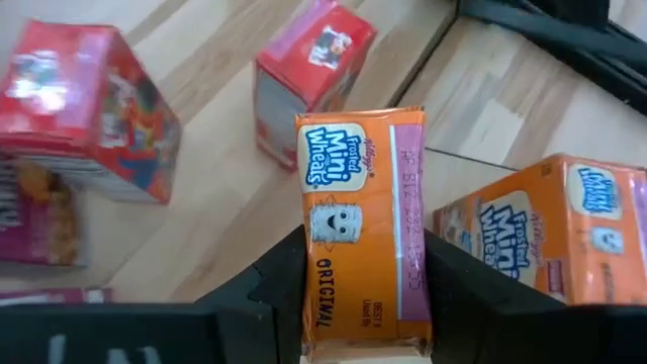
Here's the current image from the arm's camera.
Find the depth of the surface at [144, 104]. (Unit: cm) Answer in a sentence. It's 21.1 centimeters away.
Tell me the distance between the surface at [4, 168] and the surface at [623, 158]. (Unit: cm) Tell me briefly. 53.4 centimeters
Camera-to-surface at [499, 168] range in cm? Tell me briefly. 32.1 centimeters from the camera.
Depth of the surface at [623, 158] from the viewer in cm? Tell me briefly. 35.4 centimeters, roughly.
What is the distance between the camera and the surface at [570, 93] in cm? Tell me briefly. Roughly 37.0 centimeters from the viewpoint.
